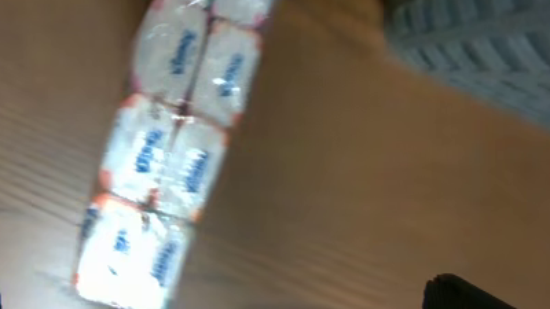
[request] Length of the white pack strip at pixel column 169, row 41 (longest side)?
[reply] 5.0 cm
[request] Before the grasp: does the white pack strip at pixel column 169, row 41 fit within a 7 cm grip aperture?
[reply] Yes
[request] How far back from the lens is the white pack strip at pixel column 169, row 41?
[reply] 23.1 cm
